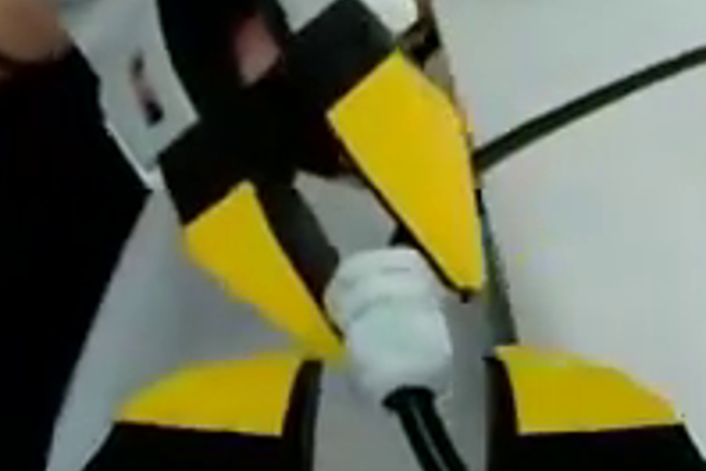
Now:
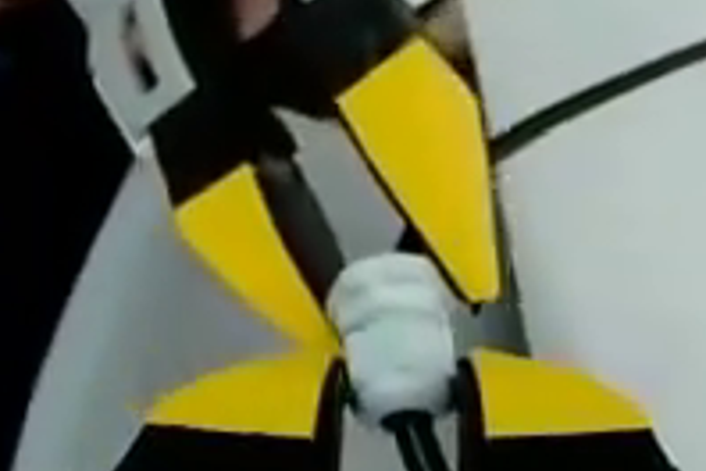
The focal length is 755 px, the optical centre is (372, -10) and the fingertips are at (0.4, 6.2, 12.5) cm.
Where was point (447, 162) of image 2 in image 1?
[433, 166]
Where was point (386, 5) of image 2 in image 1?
[368, 29]
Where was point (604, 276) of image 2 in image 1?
[588, 272]
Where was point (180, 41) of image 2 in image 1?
[183, 78]
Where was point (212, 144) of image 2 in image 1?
[216, 170]
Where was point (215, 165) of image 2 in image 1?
[219, 187]
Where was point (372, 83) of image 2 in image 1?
[359, 97]
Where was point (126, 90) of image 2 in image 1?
[136, 127]
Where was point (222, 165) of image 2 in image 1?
[225, 185]
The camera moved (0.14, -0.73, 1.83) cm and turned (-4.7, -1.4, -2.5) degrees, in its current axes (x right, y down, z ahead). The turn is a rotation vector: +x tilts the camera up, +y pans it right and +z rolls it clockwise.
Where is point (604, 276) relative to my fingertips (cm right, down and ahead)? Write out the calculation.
Match in image 1: (588, 272)
Lens distortion: too large to triangulate
Depth by eye ≈ 28.1 cm
Right of the camera ≈ 9.4 cm
Down from the camera ≈ 11.6 cm
Offset = (right, down, depth) - fingertips = (9.4, 11.6, 28.1) - (0.4, 6.2, 12.5) = (9.0, 5.4, 15.6) cm
Between the fingers? no
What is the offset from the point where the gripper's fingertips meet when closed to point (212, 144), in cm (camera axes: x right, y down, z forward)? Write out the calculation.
Match in image 1: (216, 170)
Lens distortion: small
With the camera's turn undone = (216, 170) rotated by (4.7, 1.4, 2.5) degrees = (231, 99)
Parallax in y = 99 - 144 = -45 px
Pixels from centre = 99 - (-10) = 109 px
Depth = (focal length · move down - pixels from centre · move ahead) / parallax = (755 · (-0.73) - 109 · 1.83) / (-45) = (-551.15 - 199.47) / (-45) = -750.62 / (-45) = 16.7 cm
Right of the camera ≈ -3.7 cm
Down from the camera ≈ 3.5 cm
Offset = (right, down, depth) - fingertips = (-3.7, 3.5, 16.7) - (0.4, 6.2, 12.5) = (-4.1, -2.7, 4.2) cm
Between the fingers? no
